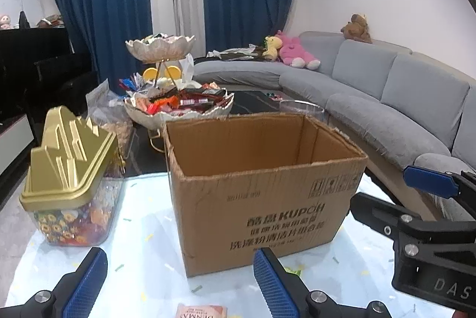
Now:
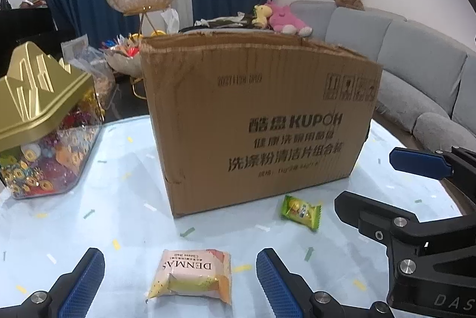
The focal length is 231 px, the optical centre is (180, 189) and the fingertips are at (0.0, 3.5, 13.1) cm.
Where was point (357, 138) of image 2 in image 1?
[338, 216]
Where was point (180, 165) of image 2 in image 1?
[195, 248]
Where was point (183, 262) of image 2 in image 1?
[194, 315]
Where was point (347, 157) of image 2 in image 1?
[328, 229]
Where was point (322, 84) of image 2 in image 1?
[308, 188]
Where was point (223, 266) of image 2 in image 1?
[221, 317]
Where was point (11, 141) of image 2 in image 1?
[52, 204]
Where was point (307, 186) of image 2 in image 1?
[292, 252]
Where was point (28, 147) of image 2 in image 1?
[68, 212]
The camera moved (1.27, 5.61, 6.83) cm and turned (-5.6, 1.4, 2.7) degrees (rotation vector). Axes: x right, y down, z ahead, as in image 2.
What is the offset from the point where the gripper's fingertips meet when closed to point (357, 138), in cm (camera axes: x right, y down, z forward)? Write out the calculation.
Match in image 1: (338, 216)
Lens distortion: too large to triangulate
Depth by eye ≈ 19.2 cm
Right of the camera ≈ 19.3 cm
Down from the camera ≈ -5.6 cm
Offset = (right, down, depth) − fingertips = (19.3, -5.6, 19.2) − (0.0, 3.5, 13.1) = (19.3, -9.1, 6.1) cm
Between the fingers? no
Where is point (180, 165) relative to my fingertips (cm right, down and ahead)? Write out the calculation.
Match in image 1: (195, 248)
Lens distortion: small
Without the rotation = (195, 248) rotated by (5.6, -1.4, -2.7) degrees = (191, 224)
Disparity in y = 224 − 165 = 59 px
Pixels from centre = 224 − 189 = 35 px
Depth = (focal length × move down − pixels from centre × move ahead) / disparity = (231 × 5.61 − 35 × 6.83) / 59 = (1295.91 − 239.05) / 59 = 1056.86 / 59 = 17.9 cm
Right of the camera = (x − centre x) × depth / focal length = (180 − 180) × 17.9 / 231 = 0.0 cm
Down from the camera = (y − centre y) × depth / focal length = (165 − 189) × 17.9 / 231 = -1.9 cm
Offset = (right, down, depth) − fingertips = (0.0, -1.9, 17.9) − (0.0, 3.5, 13.1) = (0.0, -5.4, 4.8) cm
Between the fingers? no
